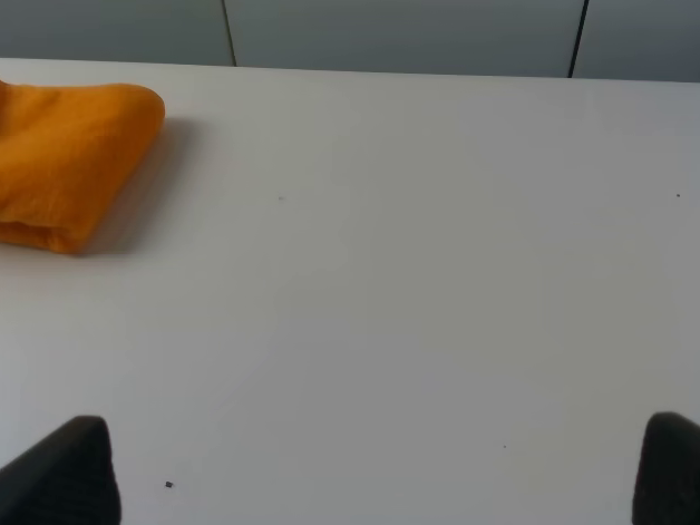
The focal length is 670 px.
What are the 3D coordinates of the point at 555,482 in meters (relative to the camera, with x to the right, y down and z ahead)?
(0.113, 0.121, 0.374)

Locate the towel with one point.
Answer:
[66,161]

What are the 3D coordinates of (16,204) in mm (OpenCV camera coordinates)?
(-232, -40, 471)

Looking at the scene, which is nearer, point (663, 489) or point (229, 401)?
point (663, 489)

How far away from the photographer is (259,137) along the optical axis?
1.923 feet

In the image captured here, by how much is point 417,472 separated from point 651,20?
0.529 m

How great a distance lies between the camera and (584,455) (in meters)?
0.383

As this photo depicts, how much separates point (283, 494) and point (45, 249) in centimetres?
26.8

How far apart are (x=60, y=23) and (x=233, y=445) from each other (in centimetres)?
60.1

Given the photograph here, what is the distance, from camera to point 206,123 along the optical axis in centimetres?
60.2

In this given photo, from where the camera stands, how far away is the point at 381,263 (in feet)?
1.587

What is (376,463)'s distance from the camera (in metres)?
0.385

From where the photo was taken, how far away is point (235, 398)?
1.361ft

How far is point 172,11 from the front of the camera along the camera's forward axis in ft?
2.450

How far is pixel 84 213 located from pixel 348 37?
0.385m

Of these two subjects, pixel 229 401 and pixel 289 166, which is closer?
pixel 229 401

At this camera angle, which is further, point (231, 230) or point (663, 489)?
point (231, 230)

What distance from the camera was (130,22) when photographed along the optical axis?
0.763m
